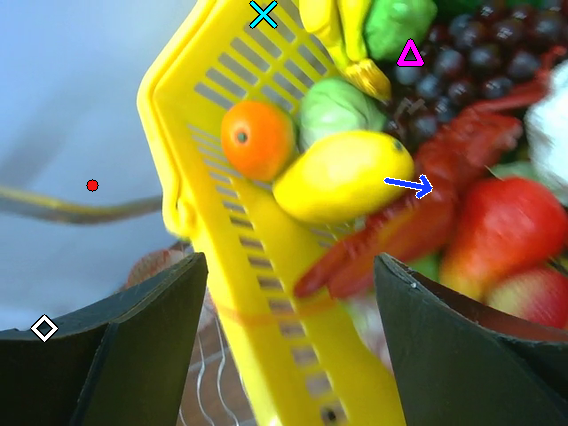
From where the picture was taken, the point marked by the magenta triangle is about 25 cm away.
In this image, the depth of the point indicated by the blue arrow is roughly 20 cm.
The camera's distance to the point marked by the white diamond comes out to 7 cm.
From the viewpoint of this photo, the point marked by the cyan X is 27 cm away.
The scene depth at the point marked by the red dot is 38 cm.
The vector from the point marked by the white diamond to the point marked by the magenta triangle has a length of 26 cm.
